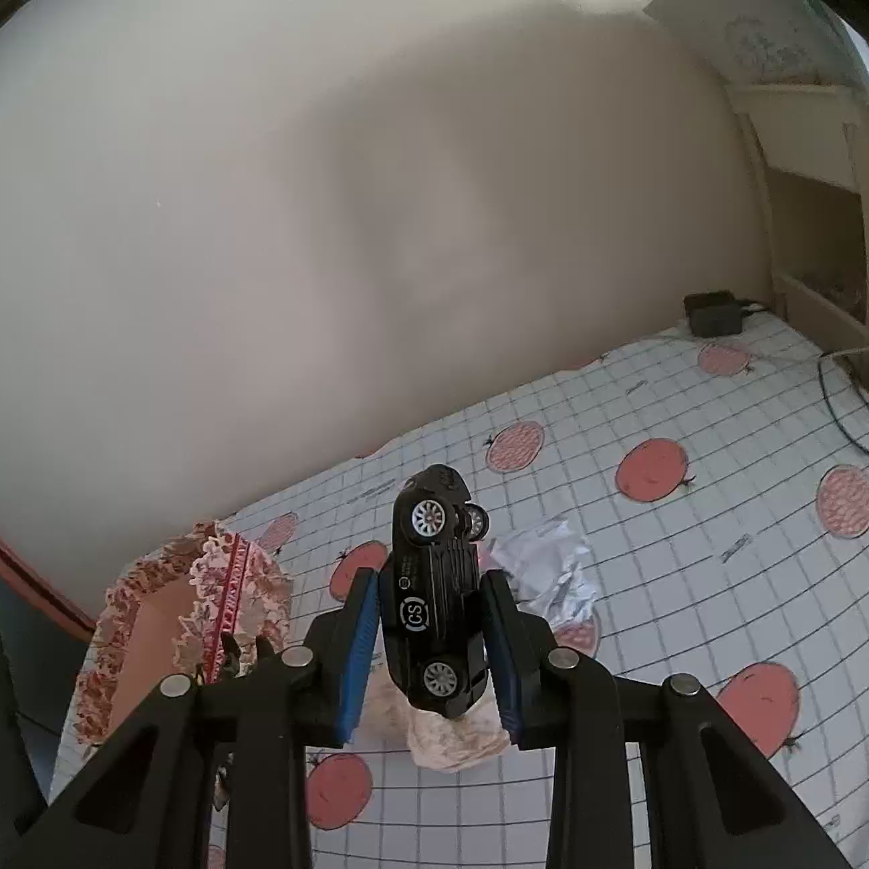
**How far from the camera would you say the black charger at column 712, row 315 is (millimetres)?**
Depth: 350 millimetres.

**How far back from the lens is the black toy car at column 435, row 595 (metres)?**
0.104 metres or so.

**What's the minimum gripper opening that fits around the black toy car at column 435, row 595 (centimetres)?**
The black toy car at column 435, row 595: about 2.7 centimetres.

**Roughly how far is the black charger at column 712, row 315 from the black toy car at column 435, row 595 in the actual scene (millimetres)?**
Just about 451 millimetres.

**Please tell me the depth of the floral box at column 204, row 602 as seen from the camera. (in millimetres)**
The camera is 304 millimetres from the floral box at column 204, row 602.

